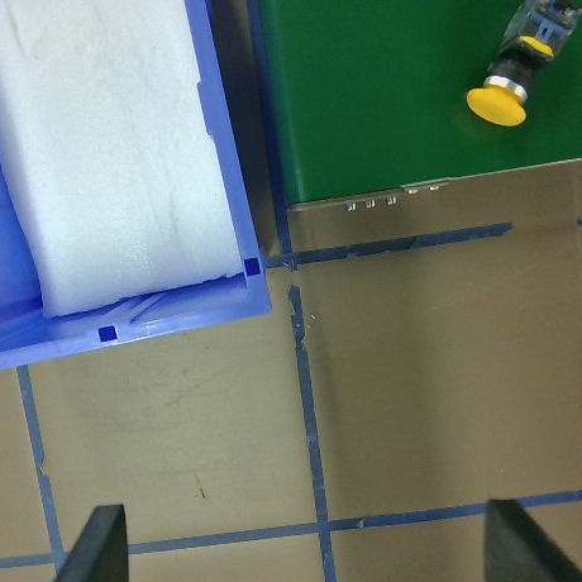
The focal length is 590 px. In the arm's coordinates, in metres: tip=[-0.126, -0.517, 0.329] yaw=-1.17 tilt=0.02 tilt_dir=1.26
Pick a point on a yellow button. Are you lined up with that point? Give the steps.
Yellow button: pixel (495, 104)
Where the gripper would land: (280, 334)
Gap right in the picture ≈ 0.138 m
Gap up in the picture ≈ 0.162 m
Picture right, in the arm's axes = (cos(yaw), sin(yaw)) = (cos(-1.17), sin(-1.17)) = (0.390, -0.921)
Picture up, in the arm's axes = (-sin(yaw), cos(yaw)) = (0.921, 0.390)
Move = gap right × picture right + gap up × picture up = 0.138 × (0.390, -0.921) + 0.162 × (0.921, 0.390) = (0.203, -0.064) m
Target = tip + move = (-0.126, -0.517) + (0.203, -0.064) = (0.077, -0.581) m
Length of the move = √(0.203² + (-0.064)²) = 0.213 m
Lined up (within 0.02 m)? 0.213 ≥ 0.02, so no
